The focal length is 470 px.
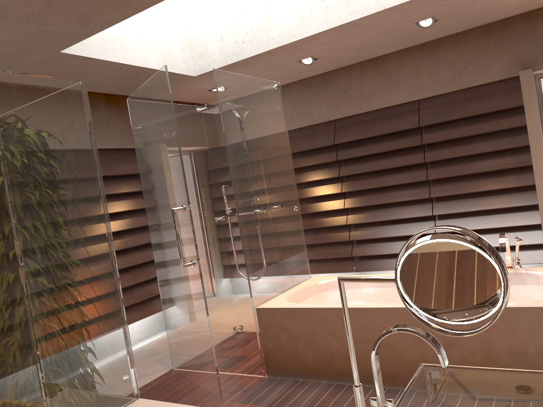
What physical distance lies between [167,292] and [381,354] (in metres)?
1.67

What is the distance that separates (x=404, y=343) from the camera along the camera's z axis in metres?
2.77

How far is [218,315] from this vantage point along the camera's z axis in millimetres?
4341

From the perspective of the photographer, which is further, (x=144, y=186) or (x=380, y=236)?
(x=380, y=236)

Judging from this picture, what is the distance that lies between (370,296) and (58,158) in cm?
249

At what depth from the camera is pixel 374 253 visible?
5.35m

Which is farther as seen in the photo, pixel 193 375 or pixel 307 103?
pixel 307 103

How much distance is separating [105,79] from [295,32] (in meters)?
1.70

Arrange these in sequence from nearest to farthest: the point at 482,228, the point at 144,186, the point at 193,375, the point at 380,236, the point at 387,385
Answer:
the point at 387,385, the point at 193,375, the point at 144,186, the point at 482,228, the point at 380,236

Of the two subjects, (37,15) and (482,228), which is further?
(482,228)

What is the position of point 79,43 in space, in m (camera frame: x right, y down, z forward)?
(-1.41, -1.18, 3.45)

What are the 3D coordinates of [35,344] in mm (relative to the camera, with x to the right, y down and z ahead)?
(-732, 437, 1460)

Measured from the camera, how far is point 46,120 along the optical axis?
1580 millimetres

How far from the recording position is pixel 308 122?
5680 mm

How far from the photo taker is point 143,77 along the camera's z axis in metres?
4.29

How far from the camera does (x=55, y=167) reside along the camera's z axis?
159 centimetres

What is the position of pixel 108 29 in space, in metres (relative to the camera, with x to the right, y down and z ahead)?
(-1.28, -1.37, 3.70)

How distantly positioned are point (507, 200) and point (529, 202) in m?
0.19

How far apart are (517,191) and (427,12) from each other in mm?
2005

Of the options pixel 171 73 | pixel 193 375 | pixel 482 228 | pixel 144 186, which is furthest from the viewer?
pixel 482 228

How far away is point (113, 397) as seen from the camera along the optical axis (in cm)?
167

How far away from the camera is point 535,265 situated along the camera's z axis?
4.67 m

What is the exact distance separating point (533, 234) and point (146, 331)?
4075mm
